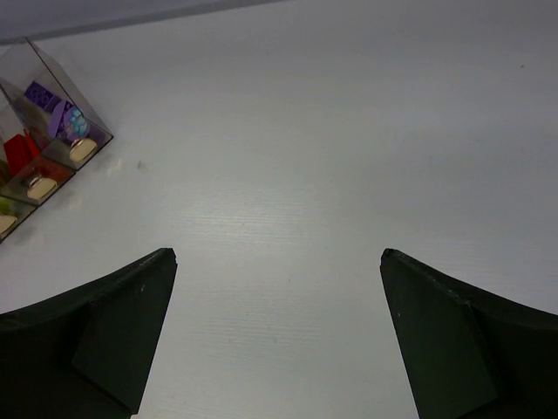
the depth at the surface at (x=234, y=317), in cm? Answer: 39.9 cm
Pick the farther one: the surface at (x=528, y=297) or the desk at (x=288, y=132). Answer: the desk at (x=288, y=132)
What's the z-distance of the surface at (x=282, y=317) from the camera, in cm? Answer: 38.6 cm
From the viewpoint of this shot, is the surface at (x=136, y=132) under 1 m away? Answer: yes
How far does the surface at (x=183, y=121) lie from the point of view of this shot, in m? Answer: 0.493 m
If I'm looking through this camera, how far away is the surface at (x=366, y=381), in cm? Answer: 34.8 cm
